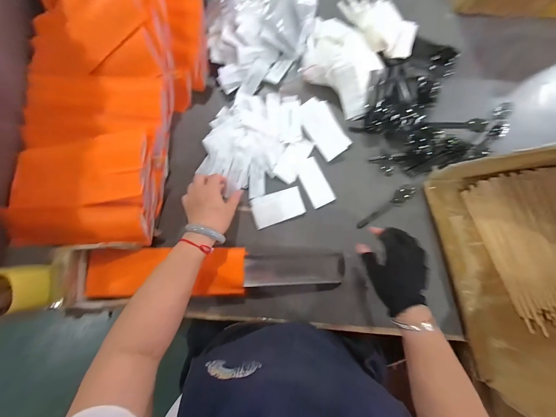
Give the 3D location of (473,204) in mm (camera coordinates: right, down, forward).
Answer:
(367, -8, 488)

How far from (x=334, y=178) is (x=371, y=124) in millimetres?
127

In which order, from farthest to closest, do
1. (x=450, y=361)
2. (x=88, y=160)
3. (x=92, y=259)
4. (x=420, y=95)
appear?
(x=420, y=95) > (x=92, y=259) > (x=88, y=160) > (x=450, y=361)

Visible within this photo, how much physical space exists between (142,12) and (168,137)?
203 mm

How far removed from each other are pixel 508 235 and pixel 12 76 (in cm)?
106.6

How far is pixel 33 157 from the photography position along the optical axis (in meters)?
0.52

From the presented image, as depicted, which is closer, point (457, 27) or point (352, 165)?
point (352, 165)

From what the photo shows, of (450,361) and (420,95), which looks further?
(420,95)

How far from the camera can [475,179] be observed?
1.591ft

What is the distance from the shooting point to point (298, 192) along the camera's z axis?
506mm

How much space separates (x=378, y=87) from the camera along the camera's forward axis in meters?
0.51

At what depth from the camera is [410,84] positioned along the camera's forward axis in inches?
20.53

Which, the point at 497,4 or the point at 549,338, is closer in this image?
the point at 549,338

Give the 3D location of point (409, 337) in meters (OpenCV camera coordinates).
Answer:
(0.192, 0.189, 0.380)

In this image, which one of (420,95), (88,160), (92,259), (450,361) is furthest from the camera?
(420,95)

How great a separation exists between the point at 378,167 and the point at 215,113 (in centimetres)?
34.9

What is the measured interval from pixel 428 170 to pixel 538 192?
20.2 centimetres

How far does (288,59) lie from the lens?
0.56 meters

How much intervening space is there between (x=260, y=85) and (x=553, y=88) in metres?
0.69

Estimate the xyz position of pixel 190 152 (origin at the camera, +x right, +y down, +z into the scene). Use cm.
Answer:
(-18.1, -11.6, 53.5)

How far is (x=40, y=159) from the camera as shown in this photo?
0.54 metres

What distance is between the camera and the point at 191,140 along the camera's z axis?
21.02 inches

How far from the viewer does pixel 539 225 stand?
474mm
